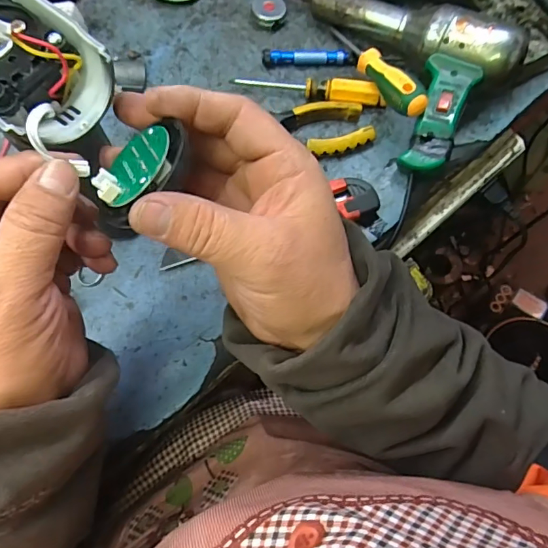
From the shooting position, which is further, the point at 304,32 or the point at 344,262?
the point at 304,32

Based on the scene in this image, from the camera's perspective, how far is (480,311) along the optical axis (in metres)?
1.136

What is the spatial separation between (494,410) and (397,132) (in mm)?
265

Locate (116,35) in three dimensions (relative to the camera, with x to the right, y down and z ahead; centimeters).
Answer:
(-16.3, -24.7, 48.1)

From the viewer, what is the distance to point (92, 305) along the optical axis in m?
0.379

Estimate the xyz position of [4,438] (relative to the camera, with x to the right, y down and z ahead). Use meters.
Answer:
(-0.110, 0.067, 0.189)

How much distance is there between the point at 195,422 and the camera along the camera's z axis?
42.2cm

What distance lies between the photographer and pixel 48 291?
207 mm

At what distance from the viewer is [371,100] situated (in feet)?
1.408

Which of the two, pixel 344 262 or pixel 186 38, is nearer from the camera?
pixel 344 262

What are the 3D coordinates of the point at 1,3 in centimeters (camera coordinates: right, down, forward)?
(-13.6, -13.5, 23.1)

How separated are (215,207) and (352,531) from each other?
14.3cm

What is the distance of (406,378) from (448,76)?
0.290 meters

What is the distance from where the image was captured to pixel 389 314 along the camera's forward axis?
242mm

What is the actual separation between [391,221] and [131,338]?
238 mm

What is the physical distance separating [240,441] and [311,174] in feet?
0.739

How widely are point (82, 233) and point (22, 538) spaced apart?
142 millimetres

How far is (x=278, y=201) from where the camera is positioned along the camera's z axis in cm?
22.6

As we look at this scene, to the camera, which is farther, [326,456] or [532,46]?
[532,46]

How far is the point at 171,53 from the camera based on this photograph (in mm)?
470

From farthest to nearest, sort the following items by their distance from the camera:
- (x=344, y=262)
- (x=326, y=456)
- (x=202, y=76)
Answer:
(x=202, y=76), (x=326, y=456), (x=344, y=262)

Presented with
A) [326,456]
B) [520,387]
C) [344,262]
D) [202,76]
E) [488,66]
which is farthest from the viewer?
[202,76]

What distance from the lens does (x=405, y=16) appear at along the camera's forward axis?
1.398 feet
